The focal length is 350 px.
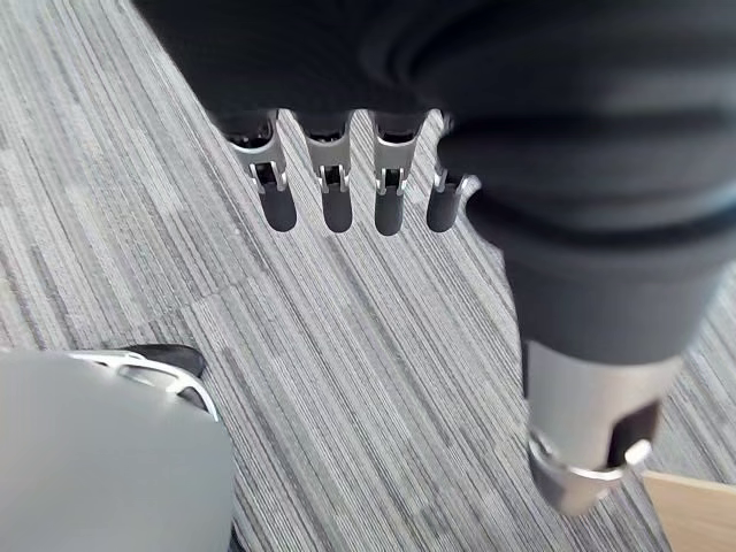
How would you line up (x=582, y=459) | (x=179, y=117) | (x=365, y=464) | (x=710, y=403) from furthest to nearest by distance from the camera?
1. (x=710, y=403)
2. (x=179, y=117)
3. (x=365, y=464)
4. (x=582, y=459)

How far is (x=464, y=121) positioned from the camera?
0.049 m

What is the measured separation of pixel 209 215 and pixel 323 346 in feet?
0.908

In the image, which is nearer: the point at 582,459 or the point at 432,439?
the point at 582,459

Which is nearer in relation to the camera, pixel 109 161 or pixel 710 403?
pixel 109 161

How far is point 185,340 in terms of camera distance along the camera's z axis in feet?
1.639

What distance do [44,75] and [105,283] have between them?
1.209 ft

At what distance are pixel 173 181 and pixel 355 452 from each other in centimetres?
51.1

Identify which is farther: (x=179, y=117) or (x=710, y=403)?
(x=710, y=403)

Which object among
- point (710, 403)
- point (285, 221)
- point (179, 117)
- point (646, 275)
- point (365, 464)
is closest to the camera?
point (646, 275)

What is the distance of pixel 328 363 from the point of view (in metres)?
0.547

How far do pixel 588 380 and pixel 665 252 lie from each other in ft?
0.065

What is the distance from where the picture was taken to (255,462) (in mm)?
486

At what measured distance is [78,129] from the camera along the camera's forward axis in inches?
21.17

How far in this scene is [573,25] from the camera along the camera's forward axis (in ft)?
0.112

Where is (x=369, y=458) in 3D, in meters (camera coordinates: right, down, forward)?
(-0.014, 0.262, 0.530)

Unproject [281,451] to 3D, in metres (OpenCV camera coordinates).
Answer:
(-0.140, 0.236, 0.498)

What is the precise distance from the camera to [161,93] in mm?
589

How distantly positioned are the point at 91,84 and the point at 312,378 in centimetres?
59.5

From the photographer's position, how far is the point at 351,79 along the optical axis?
6.0 cm

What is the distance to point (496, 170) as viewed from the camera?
0.155ft

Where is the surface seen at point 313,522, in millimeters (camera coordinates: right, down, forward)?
(-91, 331, 487)

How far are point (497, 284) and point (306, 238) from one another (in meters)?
0.372
